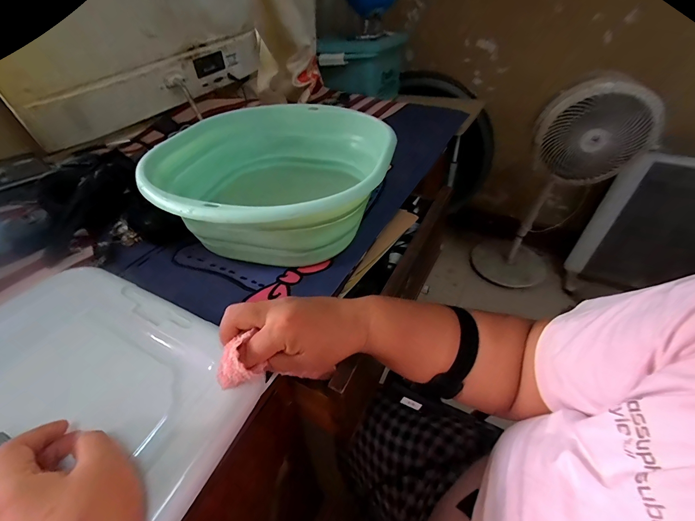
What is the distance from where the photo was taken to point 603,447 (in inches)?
8.67

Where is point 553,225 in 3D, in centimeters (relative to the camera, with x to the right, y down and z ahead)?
(94.8, -16.3, 147.5)

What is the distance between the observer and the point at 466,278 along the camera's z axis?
4.766 ft

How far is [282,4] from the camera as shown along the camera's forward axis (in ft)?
2.38

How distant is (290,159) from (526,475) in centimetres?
56.9

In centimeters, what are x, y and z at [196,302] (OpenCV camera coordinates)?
(-19.4, 5.4, 41.1)

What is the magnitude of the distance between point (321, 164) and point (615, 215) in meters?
1.51

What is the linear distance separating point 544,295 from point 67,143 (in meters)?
1.62

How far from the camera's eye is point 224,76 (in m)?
0.74

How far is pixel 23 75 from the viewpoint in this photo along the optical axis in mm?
525

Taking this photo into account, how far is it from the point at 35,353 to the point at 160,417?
0.17 meters

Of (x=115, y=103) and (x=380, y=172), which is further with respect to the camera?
(x=115, y=103)

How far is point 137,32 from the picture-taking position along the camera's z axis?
599 millimetres

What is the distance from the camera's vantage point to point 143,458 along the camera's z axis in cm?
26.7

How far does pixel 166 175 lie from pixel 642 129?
122.7 centimetres

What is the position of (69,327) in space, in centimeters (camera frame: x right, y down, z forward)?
(-30.5, 7.4, 35.2)

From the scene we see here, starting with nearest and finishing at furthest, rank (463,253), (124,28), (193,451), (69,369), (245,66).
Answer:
(193,451)
(69,369)
(124,28)
(245,66)
(463,253)

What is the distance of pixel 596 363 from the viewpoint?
26.0 centimetres

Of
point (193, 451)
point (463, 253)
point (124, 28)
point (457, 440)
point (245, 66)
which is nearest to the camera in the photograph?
point (193, 451)

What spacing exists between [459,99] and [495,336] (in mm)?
1227

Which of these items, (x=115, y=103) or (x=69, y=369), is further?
(x=115, y=103)

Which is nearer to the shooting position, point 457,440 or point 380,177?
point 380,177

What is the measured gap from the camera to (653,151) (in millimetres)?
1196
